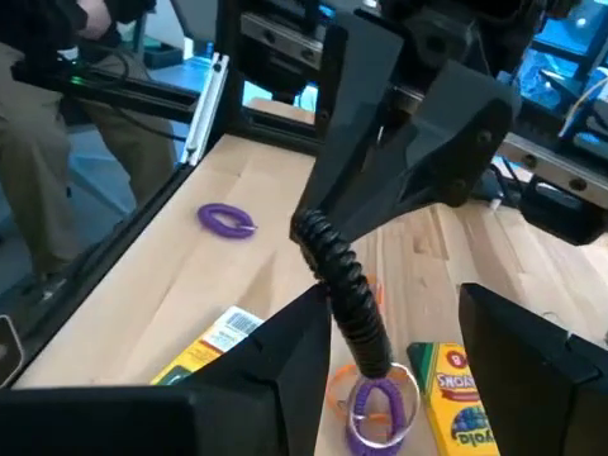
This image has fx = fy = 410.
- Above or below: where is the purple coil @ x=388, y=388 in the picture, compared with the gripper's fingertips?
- The purple coil @ x=388, y=388 appears below the gripper's fingertips in the picture.
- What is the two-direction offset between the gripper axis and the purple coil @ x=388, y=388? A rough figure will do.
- 1 centimeter right, 16 centimeters down.
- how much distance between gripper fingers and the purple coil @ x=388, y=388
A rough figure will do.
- 21 centimeters.
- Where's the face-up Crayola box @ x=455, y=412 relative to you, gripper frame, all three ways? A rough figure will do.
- 5 centimeters right, 18 centimeters down, 14 centimeters forward.
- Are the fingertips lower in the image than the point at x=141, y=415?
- No.
